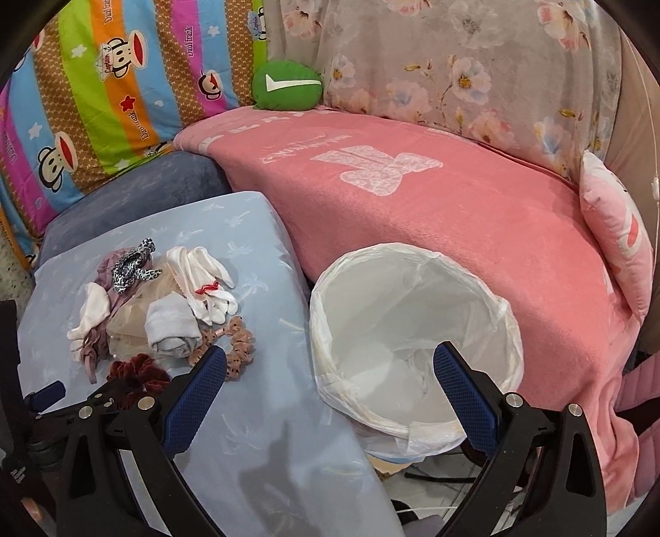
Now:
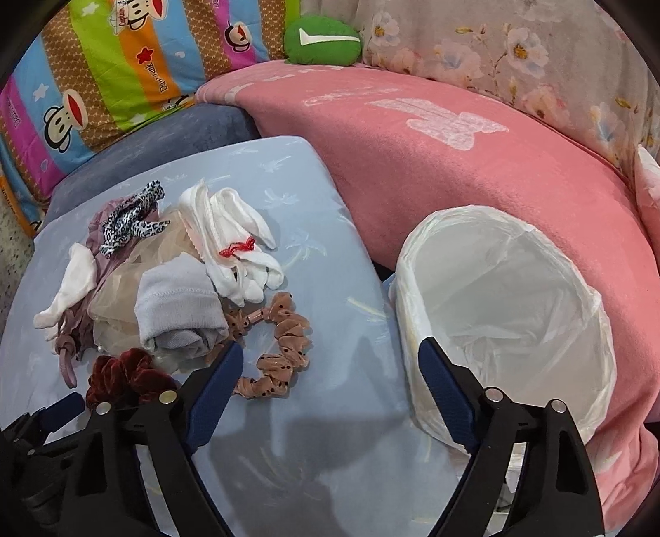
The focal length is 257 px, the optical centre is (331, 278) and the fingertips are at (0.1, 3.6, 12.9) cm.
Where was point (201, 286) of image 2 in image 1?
[185, 312]
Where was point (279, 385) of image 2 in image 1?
[232, 371]
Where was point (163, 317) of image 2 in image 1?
[163, 330]
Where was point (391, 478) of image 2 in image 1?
[305, 436]
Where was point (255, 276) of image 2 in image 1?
[219, 306]
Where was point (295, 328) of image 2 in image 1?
[243, 337]
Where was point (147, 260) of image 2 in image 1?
[146, 296]
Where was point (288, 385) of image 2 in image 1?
[238, 372]
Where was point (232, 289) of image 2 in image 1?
[204, 314]
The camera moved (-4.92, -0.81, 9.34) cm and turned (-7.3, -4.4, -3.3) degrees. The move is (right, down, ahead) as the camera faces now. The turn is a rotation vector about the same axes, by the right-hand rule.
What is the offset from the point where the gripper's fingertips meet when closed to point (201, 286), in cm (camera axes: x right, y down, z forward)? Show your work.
In image 1: (185, 312)
Lens distortion: too large to triangulate
Depth ≈ 14.1 cm
Right of the camera ≈ -7.9 cm
Down from the camera ≈ 0.5 cm
From the fingertips = (right, down, depth) - fingertips = (-7.9, 0.5, 14.1) - (0.1, 3.6, 12.9) = (-8.0, -3.1, 1.2) cm
If I closed now, would that point be between the fingertips? no
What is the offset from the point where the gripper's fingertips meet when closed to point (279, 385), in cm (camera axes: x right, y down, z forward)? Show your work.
In image 1: (232, 371)
Lens distortion: too large to triangulate
Depth ≈ 13.8 cm
Right of the camera ≈ -3.0 cm
Down from the camera ≈ 6.2 cm
From the fingertips = (right, down, depth) - fingertips = (-3.0, 6.2, 13.8) - (0.1, 3.6, 12.9) = (-3.1, 2.6, 0.9) cm
If I closed now, would that point be between the fingertips? no
